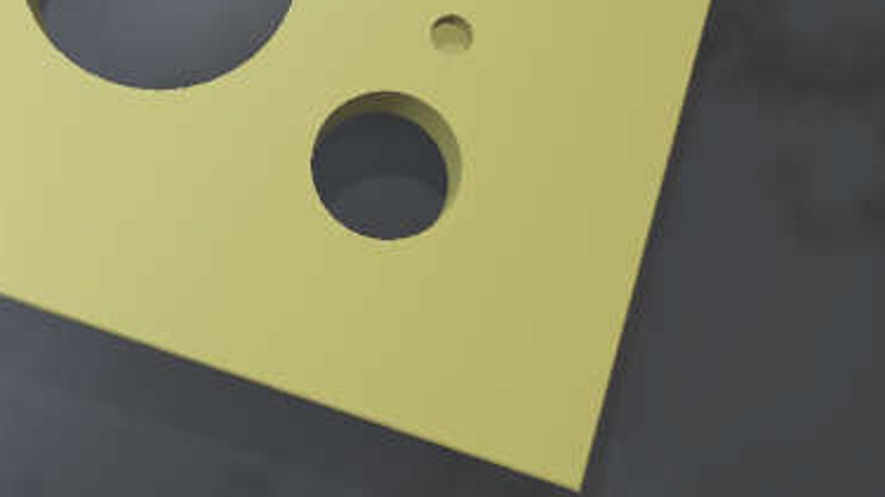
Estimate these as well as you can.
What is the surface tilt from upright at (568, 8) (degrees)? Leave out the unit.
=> 90
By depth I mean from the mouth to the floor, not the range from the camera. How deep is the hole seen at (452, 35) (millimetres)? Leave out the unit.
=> 4
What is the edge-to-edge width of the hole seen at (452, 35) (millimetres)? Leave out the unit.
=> 7
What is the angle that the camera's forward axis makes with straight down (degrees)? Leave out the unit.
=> 11
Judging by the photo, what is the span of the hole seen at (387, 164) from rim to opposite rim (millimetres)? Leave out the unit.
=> 24
